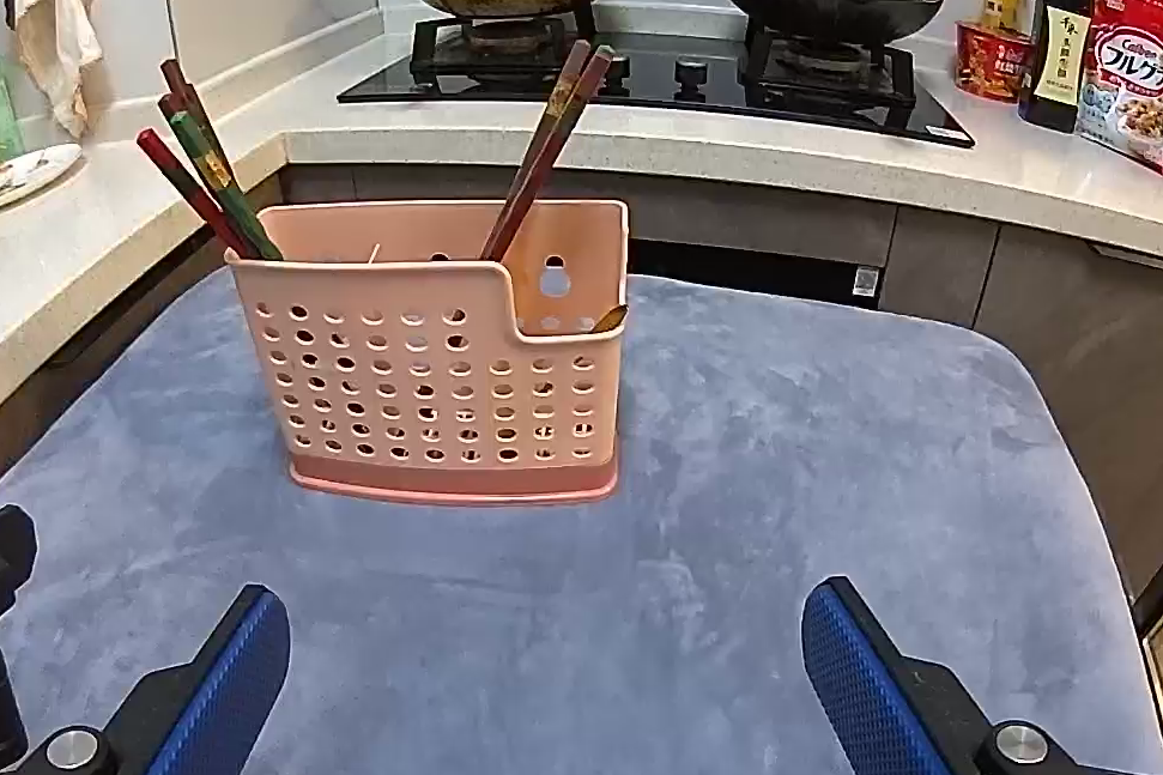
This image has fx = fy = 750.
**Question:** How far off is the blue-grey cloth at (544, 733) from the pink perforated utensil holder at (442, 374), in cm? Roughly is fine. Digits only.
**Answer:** 17

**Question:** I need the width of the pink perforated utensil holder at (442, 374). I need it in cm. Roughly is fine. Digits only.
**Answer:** 18

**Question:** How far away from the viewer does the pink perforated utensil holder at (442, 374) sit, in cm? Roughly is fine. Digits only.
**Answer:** 35

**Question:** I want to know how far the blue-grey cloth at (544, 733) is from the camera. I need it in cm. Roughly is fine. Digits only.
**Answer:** 29

